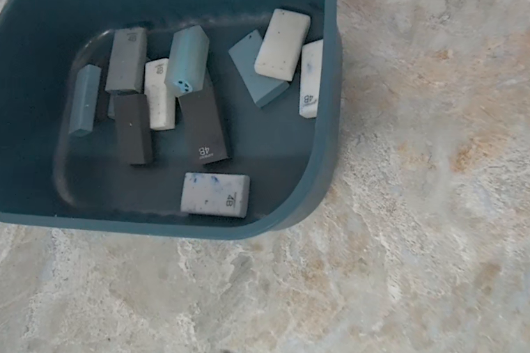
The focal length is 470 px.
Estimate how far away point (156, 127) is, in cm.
32.1
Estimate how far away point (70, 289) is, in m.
0.334
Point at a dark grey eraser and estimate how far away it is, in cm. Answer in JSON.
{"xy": [131, 104], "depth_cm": 31.8}
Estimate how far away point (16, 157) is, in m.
0.327
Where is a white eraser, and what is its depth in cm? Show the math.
Position in the image: (279, 54)
Edge pixels: (272, 76), (291, 11)
Size in the image = sqrt((291 - 272)^2 + (76 - 11)^2) = 68 px
Physical size ≈ 4.5 cm
Distance = focal length * physical size / size in the image = 470 * 4.5 / 68 = 31.1 cm
